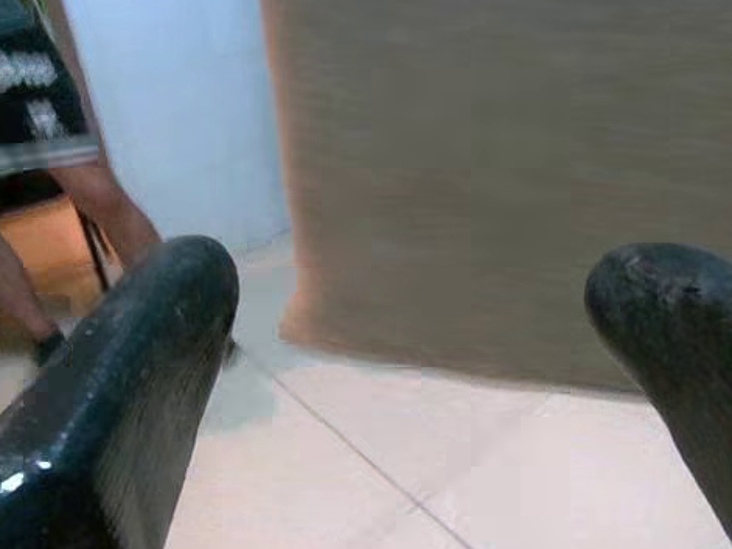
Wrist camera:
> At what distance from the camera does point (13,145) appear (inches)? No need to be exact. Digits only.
42
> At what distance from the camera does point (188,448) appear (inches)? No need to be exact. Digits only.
3
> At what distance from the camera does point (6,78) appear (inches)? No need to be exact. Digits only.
40
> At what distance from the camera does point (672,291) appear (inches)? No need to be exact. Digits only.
3
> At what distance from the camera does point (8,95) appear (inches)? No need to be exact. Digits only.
41
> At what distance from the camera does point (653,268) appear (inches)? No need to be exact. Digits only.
3
